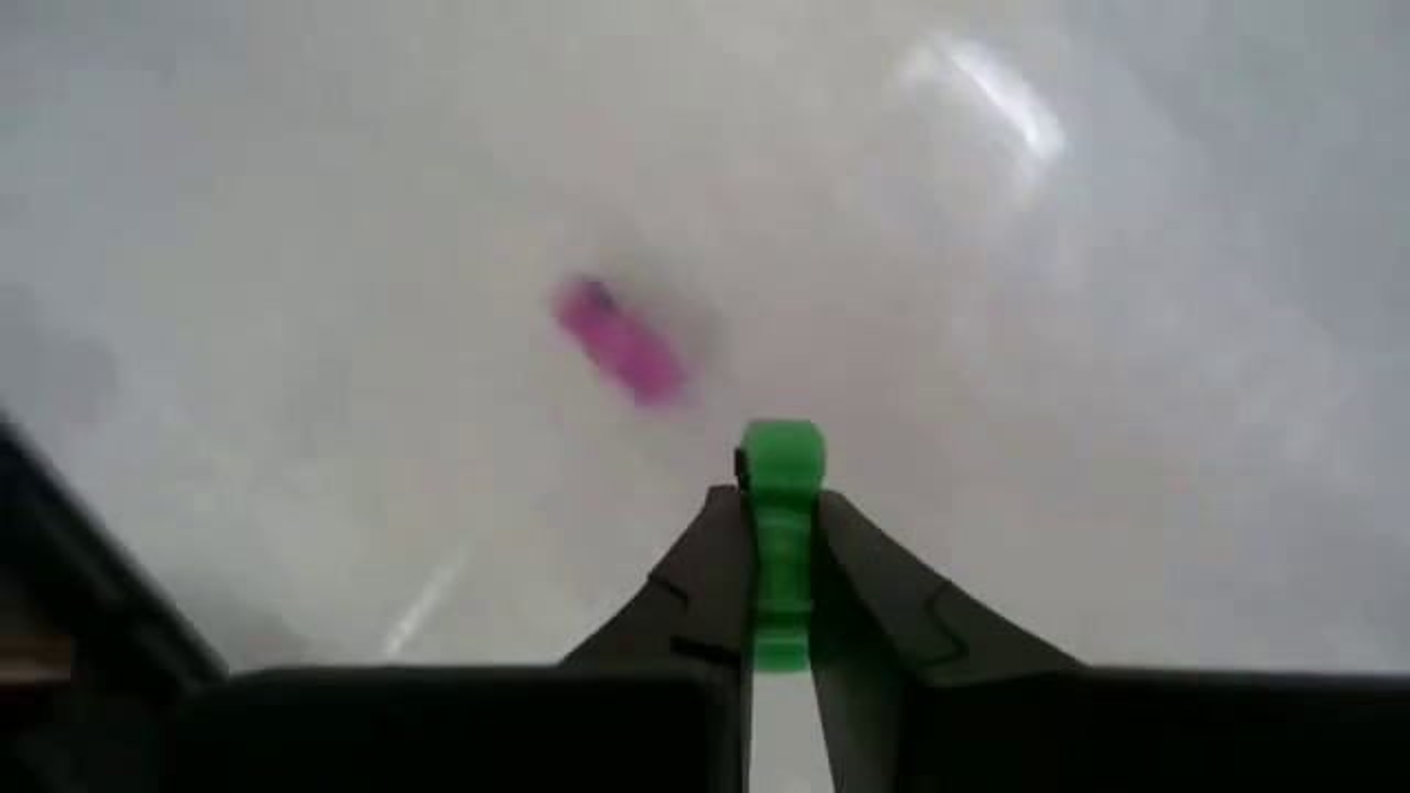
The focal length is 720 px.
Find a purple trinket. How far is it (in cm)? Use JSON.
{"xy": [617, 342], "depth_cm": 16.3}
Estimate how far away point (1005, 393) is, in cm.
14.8
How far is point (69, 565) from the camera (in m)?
0.202
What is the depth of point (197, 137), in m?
0.179
